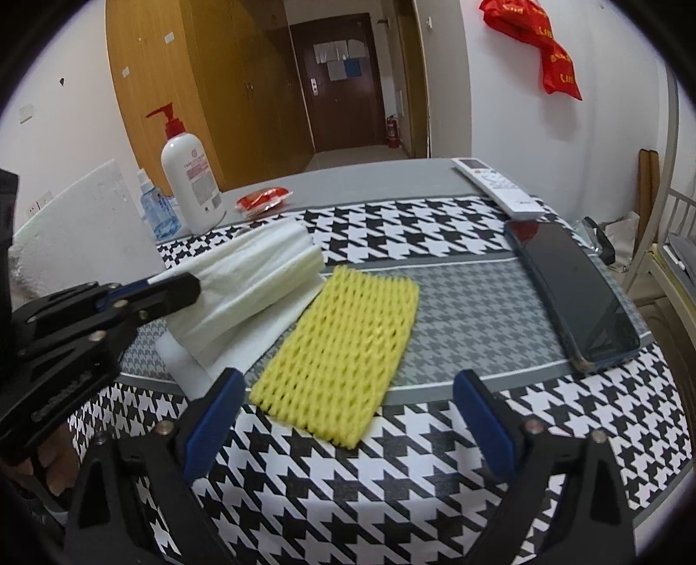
### I'd like the distance from the camera to pixel (417, 164). Roughly is fine.
15 inches

### Quick one: depth of the dark phone at (574, 287)? Roughly is fine.
6 inches

### What's the distance from my viewpoint to the white foam sheet at (244, 343)? Roughly is fine.
7 inches

### Is it the white remote control at (496, 185) or pixel (569, 244) that's closer to the camera?
pixel (569, 244)

### So how far is the white foam sheet at (244, 343) from the dark phone at (574, 287)? Roughly is fine.
10 inches

### Answer this for the image: pixel (455, 207) closer to the camera than pixel (391, 443)?
no

